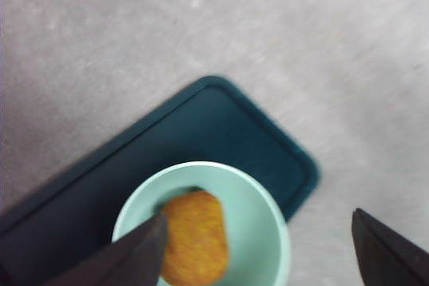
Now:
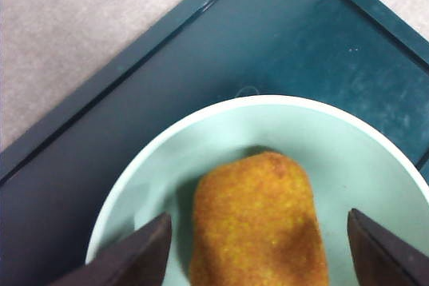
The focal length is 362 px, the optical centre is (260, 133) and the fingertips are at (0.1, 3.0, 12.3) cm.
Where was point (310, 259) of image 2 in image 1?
[219, 241]
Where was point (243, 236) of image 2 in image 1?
[187, 228]
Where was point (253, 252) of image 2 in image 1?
[191, 236]
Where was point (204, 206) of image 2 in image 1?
[169, 213]
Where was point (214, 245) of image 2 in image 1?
[172, 232]
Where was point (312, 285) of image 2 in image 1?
[219, 254]
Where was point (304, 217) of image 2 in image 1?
[219, 222]
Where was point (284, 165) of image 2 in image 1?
[209, 196]
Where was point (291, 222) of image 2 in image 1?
[212, 223]
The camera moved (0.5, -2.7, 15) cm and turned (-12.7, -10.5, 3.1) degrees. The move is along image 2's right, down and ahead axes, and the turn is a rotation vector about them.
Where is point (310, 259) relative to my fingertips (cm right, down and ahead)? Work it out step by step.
Match in image 1: (219, 241)
Lens distortion: small
With the camera's turn undone = (219, 241) rotated by (12.7, 10.5, -3.1) degrees = (290, 158)
Shift in y = 158 − 259 = -101 px
Pixels from centre = 158 − 133 = 25 px
Depth = (focal length × move down − pixels from centre × move ahead) / shift = (362 × (-2.7) − 25 × 15) / (-101) = (-977.4 − 375) / (-101) = -1352.4 / (-101) = 13.4 cm
Right of the camera = (x − centre x) × depth / focal length = (310 − 260) × 13.4 / 362 = 1.9 cm
Down from the camera = (y − centre y) × depth / focal length = (259 − 133) × 13.4 / 362 = 4.7 cm
From the fingertips = (right, down, depth) − fingertips = (1.9, 4.7, 13.4) − (0.1, 3.0, 12.3) = (1.8, 1.7, 1.1) cm
Between the fingers? no
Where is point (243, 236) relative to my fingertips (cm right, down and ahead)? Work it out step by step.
Match in image 1: (187, 228)
Lens distortion: small
With the camera's turn undone = (187, 228) rotated by (12.7, 10.5, -3.1) degrees = (259, 146)
Shift in y = 146 − 236 = -90 px
Pixels from centre = 146 − 133 = 13 px
Depth = (focal length × move down − pixels from centre × move ahead) / shift = (362 × (-2.7) − 13 × 15) / (-90) = (-977.4 − 195) / (-90) = -1172.4 / (-90) = 13.0 cm
Right of the camera = (x − centre x) × depth / focal length = (243 − 260) × 13.0 / 362 = -0.6 cm
Down from the camera = (y − centre y) × depth / focal length = (236 − 133) × 13.0 / 362 = 3.7 cm
From the fingertips = (right, down, depth) − fingertips = (-0.6, 3.7, 13.0) − (0.1, 3.0, 12.3) = (-0.7, 0.7, 0.7) cm
Between the fingers? yes
